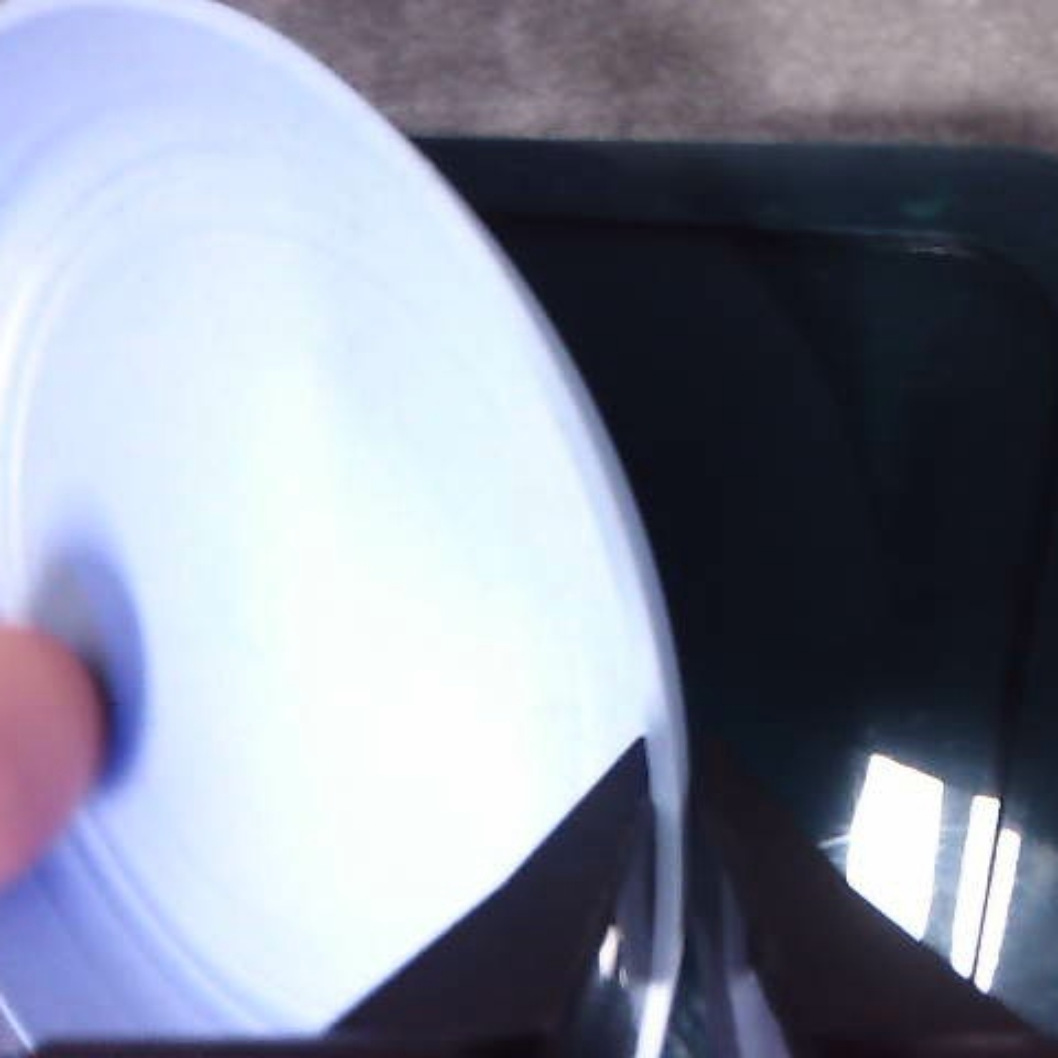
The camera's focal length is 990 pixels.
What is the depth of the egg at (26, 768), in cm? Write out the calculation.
True size ≈ 4.4 cm
Edges: (26, 631), (26, 867)
Size in pixels = 867 - 631 = 236 px
Depth = focal length * true size / size in pixels = 990 * 4.4 / 236 = 18.5 cm
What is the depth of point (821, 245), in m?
0.119
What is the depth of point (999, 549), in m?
0.117
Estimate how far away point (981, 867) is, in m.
0.125
